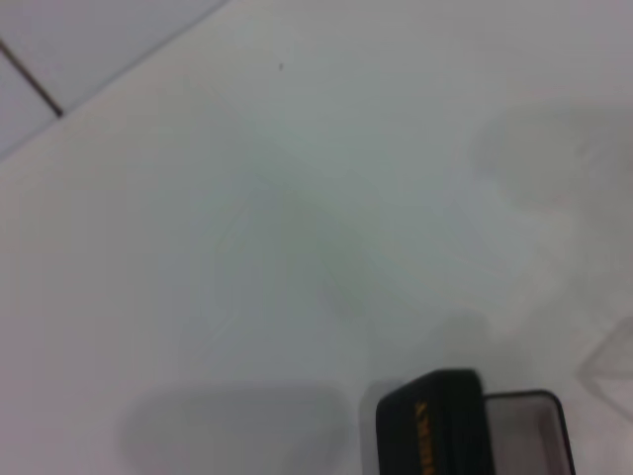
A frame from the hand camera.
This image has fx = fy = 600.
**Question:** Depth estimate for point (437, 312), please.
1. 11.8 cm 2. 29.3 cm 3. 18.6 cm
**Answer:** 2

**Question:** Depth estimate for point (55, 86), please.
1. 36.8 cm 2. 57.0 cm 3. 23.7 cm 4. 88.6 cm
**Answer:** 1

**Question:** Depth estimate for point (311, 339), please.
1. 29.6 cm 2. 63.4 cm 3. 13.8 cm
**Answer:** 1

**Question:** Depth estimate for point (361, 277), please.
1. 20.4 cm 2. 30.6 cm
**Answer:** 2

